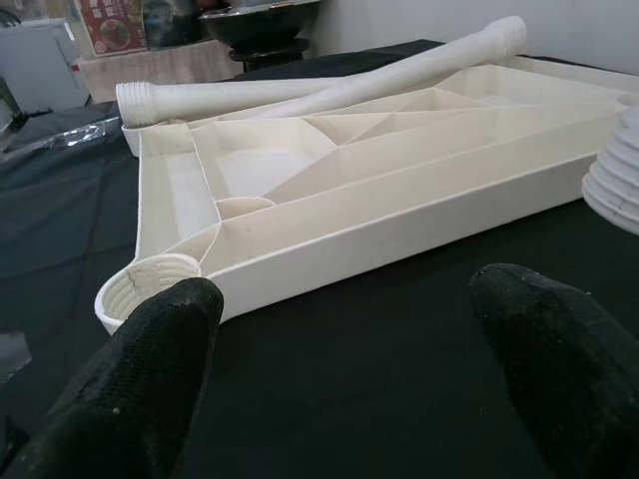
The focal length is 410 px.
- Tell which is farther away: point (x=547, y=220) or point (x=370, y=16).
1) point (x=370, y=16) 2) point (x=547, y=220)
- 1) point (x=370, y=16)
- Which is nearer to the camera, would you say: point (x=498, y=28) or point (x=286, y=418)?
1) point (x=498, y=28) 2) point (x=286, y=418)
- 2) point (x=286, y=418)
- Report the depth value at point (x=577, y=75).
1) 77.3 cm 2) 46.2 cm 3) 27.6 cm 4) 129.4 cm
- 2) 46.2 cm
- What's the camera depth reading for point (x=151, y=147)?
1) 10.7 cm 2) 46.5 cm 3) 22.3 cm 4) 97.2 cm
- 2) 46.5 cm
- Tell me how far into the scene point (x=472, y=134) sits, measured from the camera.
1) 12.4 cm 2) 7.1 cm 3) 21.6 cm 4) 37.9 cm
- 4) 37.9 cm
- Kindly provide the distance between point (x=286, y=418) and point (x=370, y=16).
1) 190.4 cm 2) 113.1 cm
- 2) 113.1 cm
